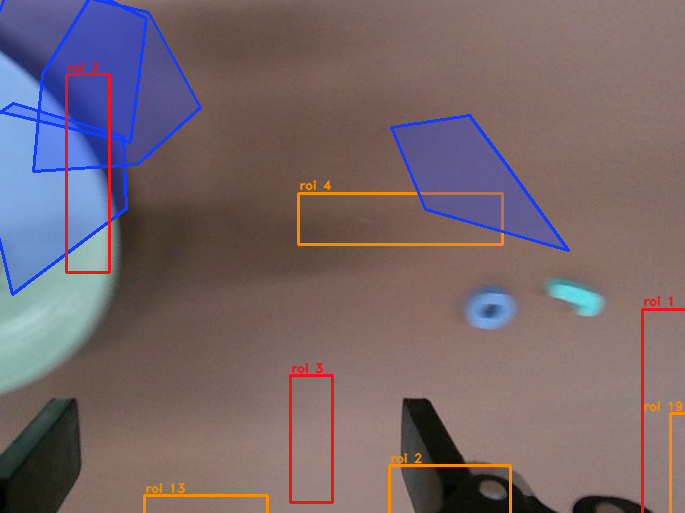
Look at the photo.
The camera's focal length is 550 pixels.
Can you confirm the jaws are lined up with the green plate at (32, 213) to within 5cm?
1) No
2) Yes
1)
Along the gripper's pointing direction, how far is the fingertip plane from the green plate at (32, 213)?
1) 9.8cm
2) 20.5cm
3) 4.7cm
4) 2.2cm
1)
